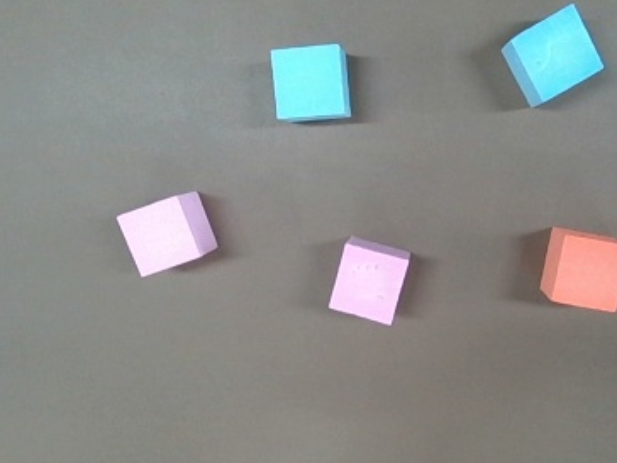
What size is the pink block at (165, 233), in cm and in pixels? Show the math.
Real span ≈ 7.7 cm
Edge pixels: (129, 247), (207, 219)
Span in pixels = √((207 − 129)² + (247 − 219)²) = 83 px
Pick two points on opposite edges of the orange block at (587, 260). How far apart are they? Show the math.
Real span ≈ 6.5 cm
Edge pixels: (578, 306), (592, 235)
Span in pixels = √((592 − 578)² + (306 − 235)²) = 72 px
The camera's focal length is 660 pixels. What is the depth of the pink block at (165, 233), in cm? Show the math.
Depth = focal length × real span / span in pixels = 660 × 7.7 / 83 = 61.2 cm
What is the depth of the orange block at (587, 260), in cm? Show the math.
Depth = focal length × real span / span in pixels = 660 × 6.5 / 72 = 59.6 cm
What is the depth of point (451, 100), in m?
0.624
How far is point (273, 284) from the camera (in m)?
0.665
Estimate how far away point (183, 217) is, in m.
0.596
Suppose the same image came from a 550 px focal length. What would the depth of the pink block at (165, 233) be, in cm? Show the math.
Depth = focal length × real span / span in pixels = 550 × 7.7 / 83 = 51.0 cm
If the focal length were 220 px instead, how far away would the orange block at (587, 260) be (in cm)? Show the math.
Depth = focal length × real span / span in pixels = 220 × 6.5 / 72 = 19.9 cm
